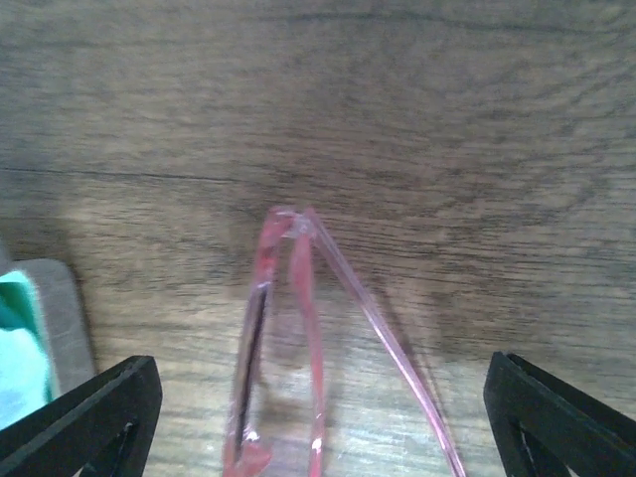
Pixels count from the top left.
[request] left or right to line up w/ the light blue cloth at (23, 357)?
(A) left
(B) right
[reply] A
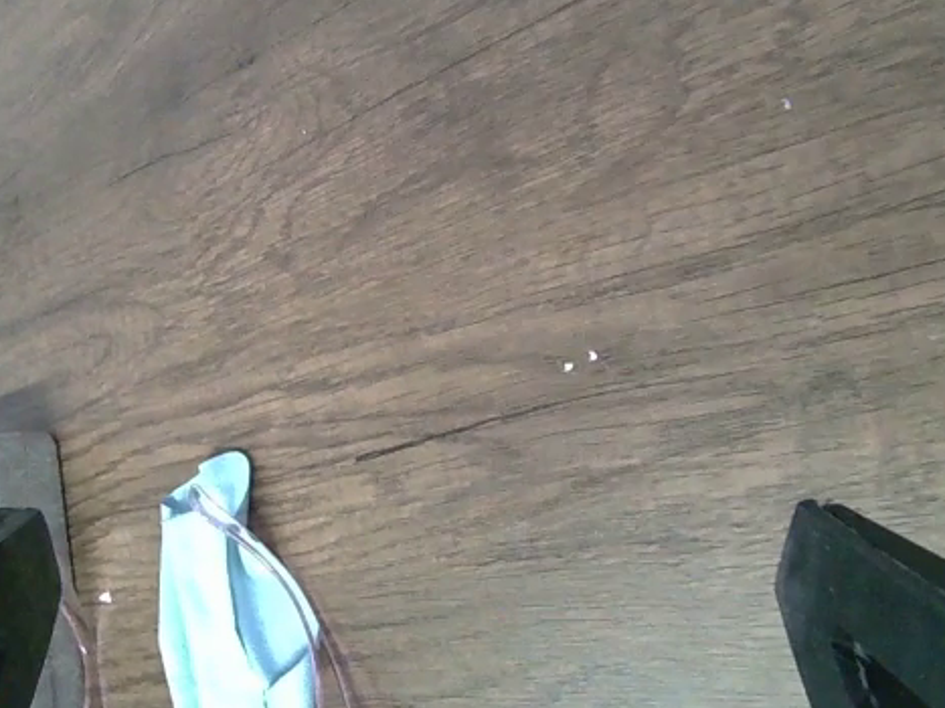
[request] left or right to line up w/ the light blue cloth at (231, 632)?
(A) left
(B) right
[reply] A
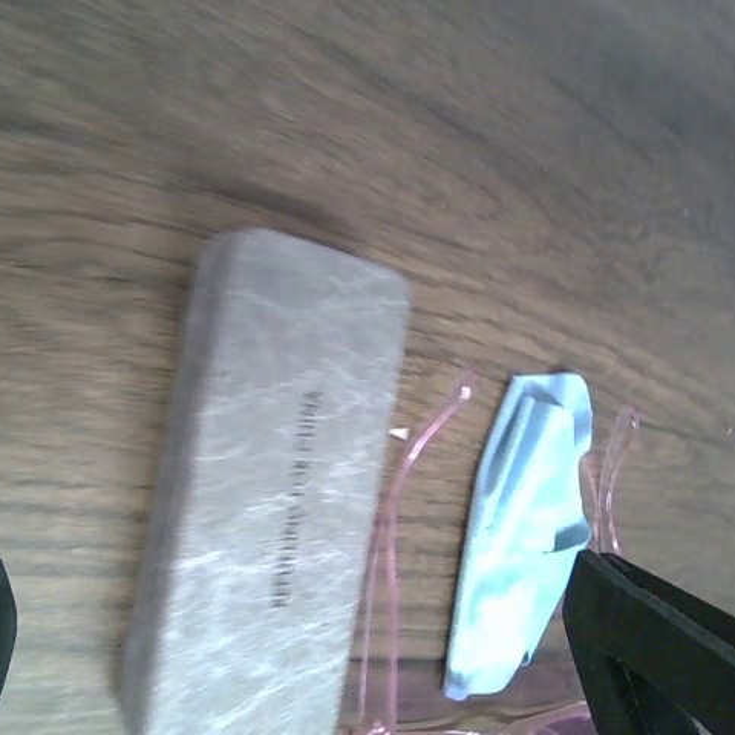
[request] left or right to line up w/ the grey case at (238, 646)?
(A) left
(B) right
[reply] A
